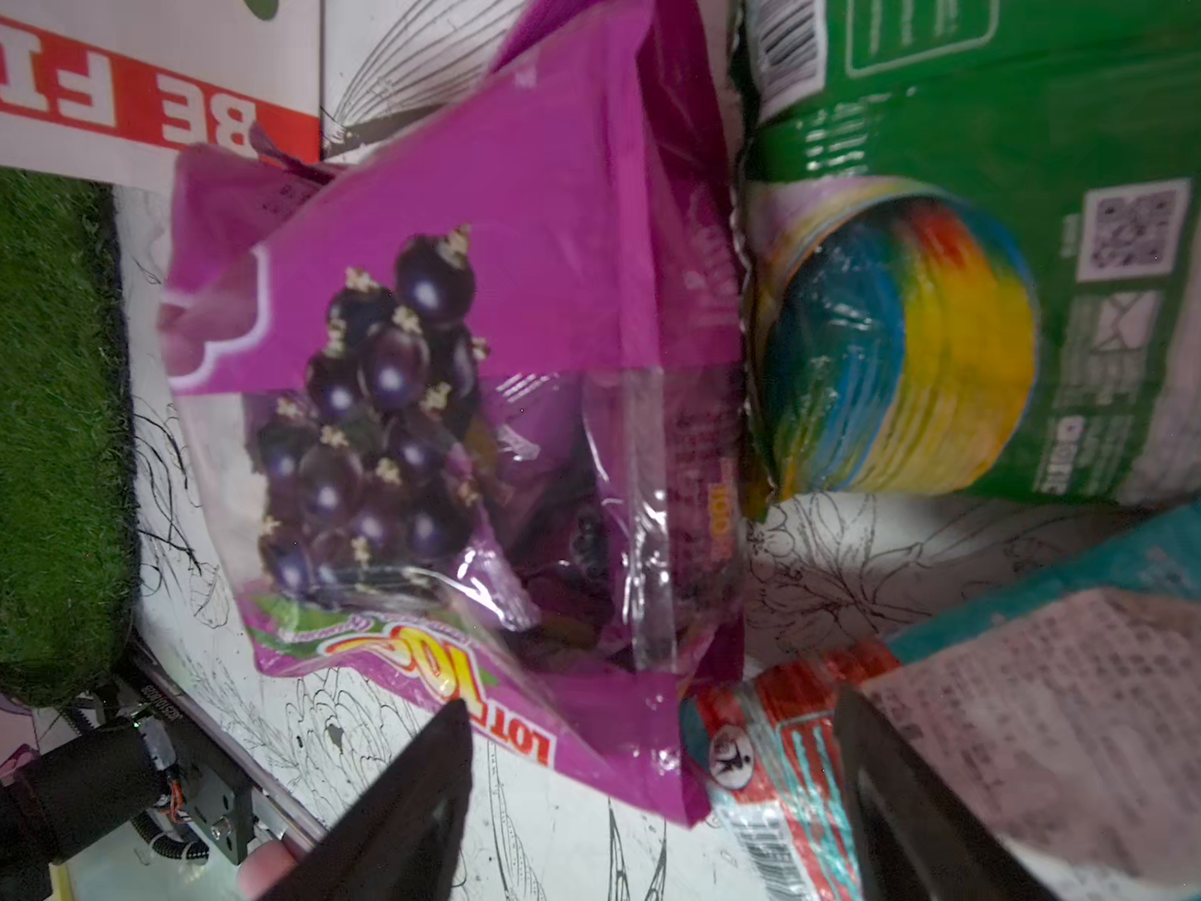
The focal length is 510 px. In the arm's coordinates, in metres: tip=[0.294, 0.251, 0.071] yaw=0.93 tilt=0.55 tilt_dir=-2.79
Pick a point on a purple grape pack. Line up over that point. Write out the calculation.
Purple grape pack: pixel (452, 391)
Going straight down, the gripper lands at: (645, 729)
Offset right in the picture: about -0.034 m
Offset up in the picture: about 0.058 m
Picture right, in the arm's axes = (cos(yaw), sin(yaw)) = (cos(0.93), sin(0.93)) = (0.598, 0.802)
Picture up, in the arm's axes = (-sin(yaw), cos(yaw)) = (-0.802, 0.598)
Move = offset right * picture right + offset up * picture up = -0.034 * (0.598, 0.802) + 0.058 * (-0.802, 0.598) = (-0.067, 0.007) m
New position = tip + move = (0.294, 0.251) + (-0.067, 0.007) = (0.227, 0.258) m
Distance to move = sqrt((-0.067)^2 + 0.007^2) = 0.067 m
Lined up before moving (within 0.02 m)? 0.067 >= 0.02, so no
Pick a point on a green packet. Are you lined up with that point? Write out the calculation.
Green packet: pixel (1037, 156)
Going straight down, the gripper lands at: (645, 729)
Offset right in the picture: about 0.053 m
Offset up in the picture: about 0.092 m
Picture right, in the arm's axes = (cos(yaw), sin(yaw)) = (cos(0.93), sin(0.93)) = (0.598, 0.802)
Picture up, in the arm's axes = (-sin(yaw), cos(yaw)) = (-0.802, 0.598)
Move = offset right * picture right + offset up * picture up = 0.053 * (0.598, 0.802) + 0.092 * (-0.802, 0.598) = (-0.042, 0.098) m
New position = tip + move = (0.294, 0.251) + (-0.042, 0.098) = (0.252, 0.349) m
Distance to move = sqrt((-0.042)^2 + 0.098^2) = 0.107 m
Lined up (within 0.02 m)? 0.107 >= 0.02, so no
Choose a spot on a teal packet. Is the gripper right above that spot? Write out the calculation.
Teal packet: pixel (1075, 703)
Going straight down, the gripper lands at: (645, 729)
Offset right in the picture: about 0.067 m
Offset up in the picture: about 0.010 m
Picture right, in the arm's axes = (cos(yaw), sin(yaw)) = (cos(0.93), sin(0.93)) = (0.598, 0.802)
Picture up, in the arm's axes = (-sin(yaw), cos(yaw)) = (-0.802, 0.598)
Move = offset right * picture right + offset up * picture up = 0.067 * (0.598, 0.802) + 0.010 * (-0.802, 0.598) = (0.032, 0.060) m
New position = tip + move = (0.294, 0.251) + (0.032, 0.060) = (0.326, 0.311) m
Distance to move = sqrt(0.032^2 + 0.060^2) = 0.068 m
Lined up (within 0.02 m)? 0.068 >= 0.02, so no
